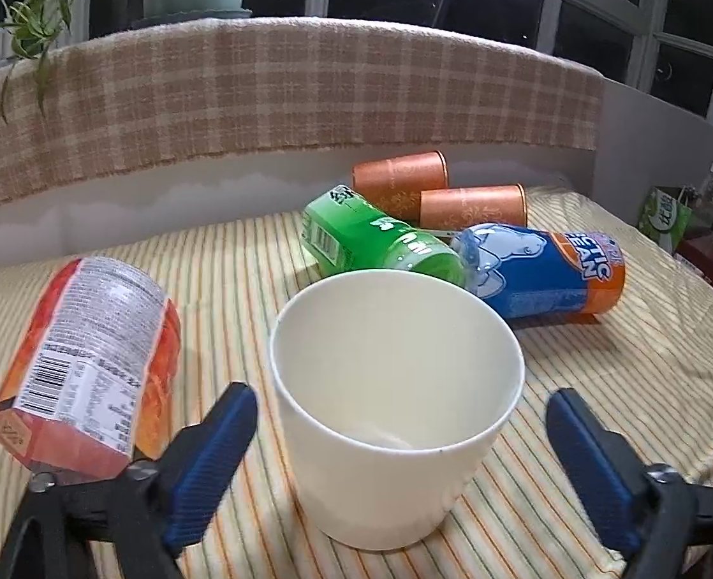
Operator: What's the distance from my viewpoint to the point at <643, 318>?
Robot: The camera is 10.6 inches from the point at <643, 318>.
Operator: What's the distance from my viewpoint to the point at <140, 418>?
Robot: The camera is 5.3 inches from the point at <140, 418>.
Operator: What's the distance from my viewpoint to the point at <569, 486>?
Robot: The camera is 6.3 inches from the point at <569, 486>.
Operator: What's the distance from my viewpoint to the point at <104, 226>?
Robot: The camera is 13.3 inches from the point at <104, 226>.
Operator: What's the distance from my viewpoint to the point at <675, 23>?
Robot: The camera is 42.9 inches from the point at <675, 23>.
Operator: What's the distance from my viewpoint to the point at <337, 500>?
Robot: The camera is 4.4 inches from the point at <337, 500>.
